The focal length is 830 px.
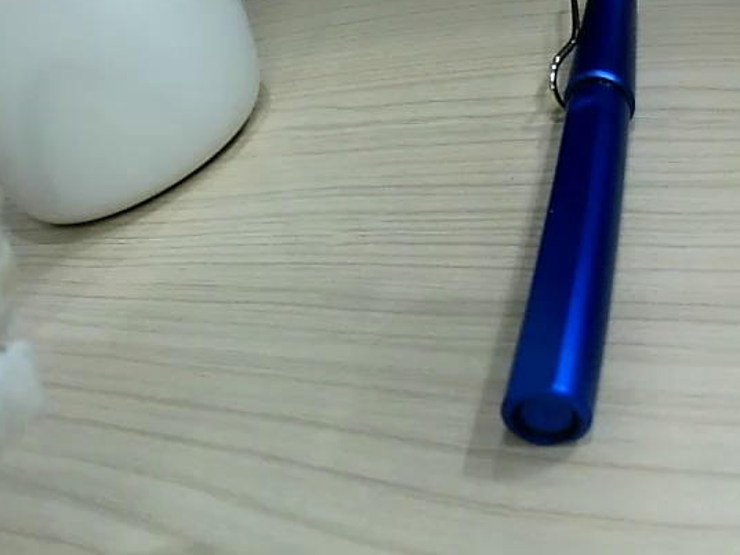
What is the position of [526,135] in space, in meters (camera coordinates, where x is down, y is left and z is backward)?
(-0.027, -0.030, -0.156)

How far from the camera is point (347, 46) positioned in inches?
8.99

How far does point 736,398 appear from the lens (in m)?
0.091

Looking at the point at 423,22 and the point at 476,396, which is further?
the point at 423,22

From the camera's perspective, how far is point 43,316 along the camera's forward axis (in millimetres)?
167

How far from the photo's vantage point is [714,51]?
159mm

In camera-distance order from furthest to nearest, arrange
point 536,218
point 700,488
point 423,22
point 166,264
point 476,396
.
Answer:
point 423,22
point 166,264
point 536,218
point 476,396
point 700,488

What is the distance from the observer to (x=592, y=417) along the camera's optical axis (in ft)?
0.302

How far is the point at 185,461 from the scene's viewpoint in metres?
0.117

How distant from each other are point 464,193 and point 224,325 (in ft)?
0.159

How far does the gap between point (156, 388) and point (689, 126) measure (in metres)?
0.106

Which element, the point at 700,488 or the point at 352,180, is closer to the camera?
the point at 700,488

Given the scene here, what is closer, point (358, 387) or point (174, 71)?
point (358, 387)

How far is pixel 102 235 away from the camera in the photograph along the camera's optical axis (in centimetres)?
18.7

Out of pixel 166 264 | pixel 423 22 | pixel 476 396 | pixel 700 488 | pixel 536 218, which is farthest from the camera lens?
pixel 423 22

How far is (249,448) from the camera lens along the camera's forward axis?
0.376 ft

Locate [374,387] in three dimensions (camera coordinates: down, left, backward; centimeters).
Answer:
(1.5, -0.1, -11.6)

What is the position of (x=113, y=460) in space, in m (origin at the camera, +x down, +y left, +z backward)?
(0.029, 0.041, -0.122)

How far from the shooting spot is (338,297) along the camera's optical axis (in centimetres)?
13.5

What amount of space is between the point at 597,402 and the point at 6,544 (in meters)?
0.093

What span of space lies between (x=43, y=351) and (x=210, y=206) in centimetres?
5.0

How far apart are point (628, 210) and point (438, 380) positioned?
0.142 ft
